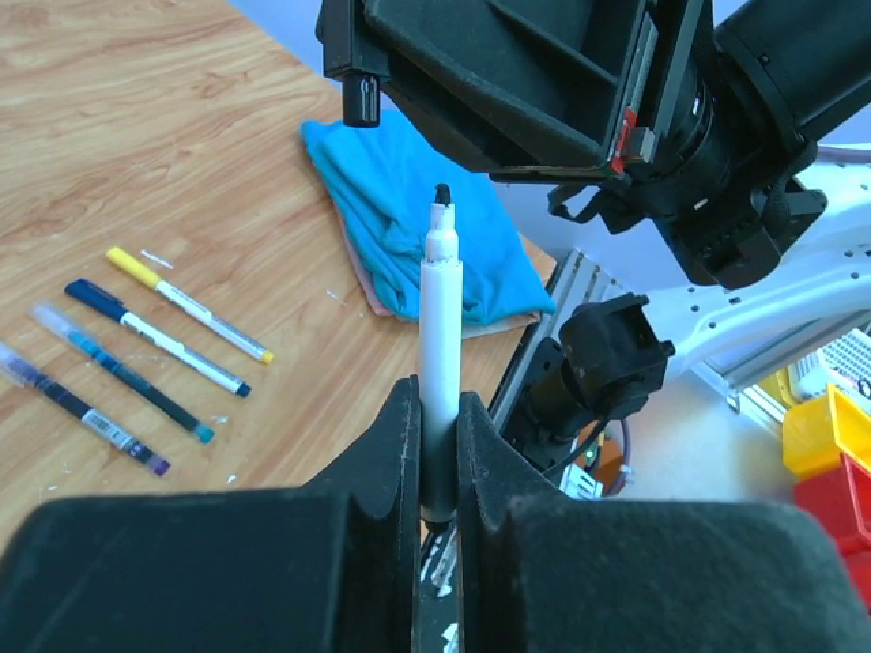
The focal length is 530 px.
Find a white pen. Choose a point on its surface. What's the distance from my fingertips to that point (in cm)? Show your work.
Where the fingertips would meet: at (441, 397), depth ≈ 14.9 cm
White pen: at (86, 291), depth ≈ 36.0 cm
Forward = object depth − fingertip depth = 36.0 − 14.9 = 21.1 cm
Right of the fingertips ≈ -24.4 cm
Down from the fingertips ≈ -4.6 cm
Total distance = √(forward² + right² + down²) = √(21.1² + (-24.4)² + (-4.6)²) = 32.6 cm
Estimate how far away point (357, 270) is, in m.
0.51
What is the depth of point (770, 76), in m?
0.21
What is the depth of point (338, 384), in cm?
43.2
